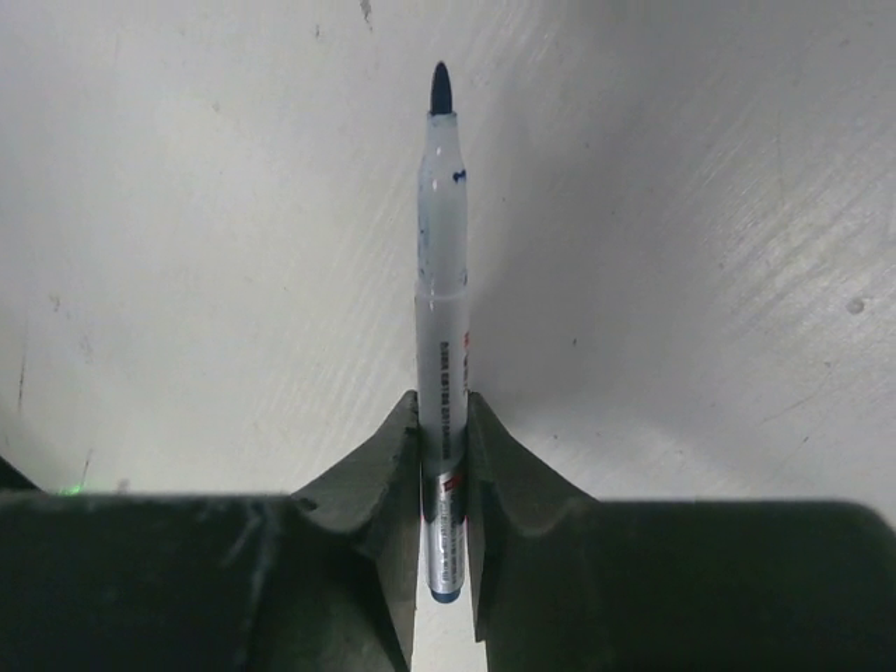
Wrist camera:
Work out how far the gripper fingertips are from the white pen at column 440, row 300.
Answer:
The gap is 2.0 inches.
